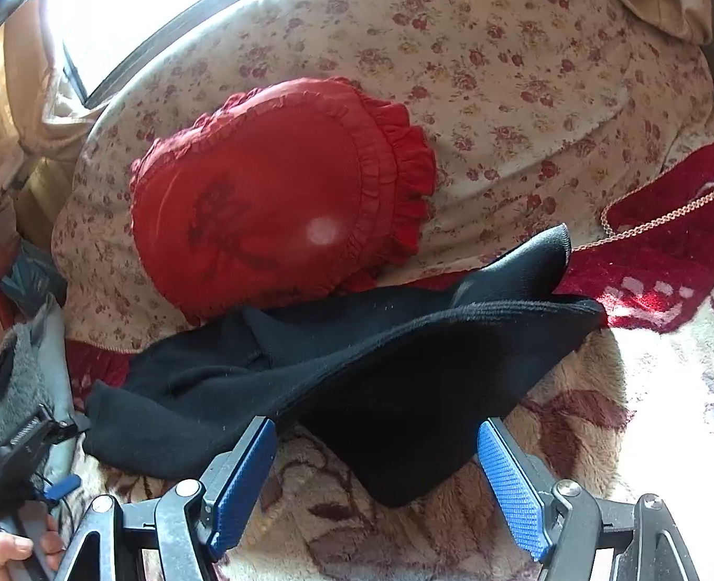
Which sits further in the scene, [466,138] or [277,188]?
[466,138]

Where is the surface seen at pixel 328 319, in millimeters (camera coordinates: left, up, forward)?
(25, -26, 287)

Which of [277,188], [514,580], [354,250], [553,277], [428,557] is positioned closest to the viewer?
[514,580]

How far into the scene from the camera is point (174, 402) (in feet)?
0.816

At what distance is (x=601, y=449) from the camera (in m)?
0.124

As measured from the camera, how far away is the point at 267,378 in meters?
0.201

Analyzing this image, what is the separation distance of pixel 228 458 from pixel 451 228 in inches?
14.86

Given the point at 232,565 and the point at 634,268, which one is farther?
the point at 634,268

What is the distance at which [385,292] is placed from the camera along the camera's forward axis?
0.297 m

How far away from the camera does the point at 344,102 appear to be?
0.311 metres

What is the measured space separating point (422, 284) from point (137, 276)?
1.784ft

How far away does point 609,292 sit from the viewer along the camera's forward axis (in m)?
0.209

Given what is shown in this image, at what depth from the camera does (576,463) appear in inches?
4.91

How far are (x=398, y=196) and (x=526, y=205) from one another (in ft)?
0.569

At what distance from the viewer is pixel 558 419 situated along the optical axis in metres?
0.150

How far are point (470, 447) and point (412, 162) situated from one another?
0.976 ft

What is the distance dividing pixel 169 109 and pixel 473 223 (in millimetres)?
561

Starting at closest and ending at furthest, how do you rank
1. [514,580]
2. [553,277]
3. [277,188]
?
[514,580], [553,277], [277,188]

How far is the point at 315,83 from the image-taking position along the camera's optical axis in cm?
31.2

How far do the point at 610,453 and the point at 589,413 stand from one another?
0.097ft

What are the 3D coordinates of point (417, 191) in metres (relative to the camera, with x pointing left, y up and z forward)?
(-0.068, 0.115, 0.358)

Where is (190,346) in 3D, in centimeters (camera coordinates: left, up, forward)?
(20.7, -6.3, 35.7)

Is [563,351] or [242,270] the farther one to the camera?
[242,270]
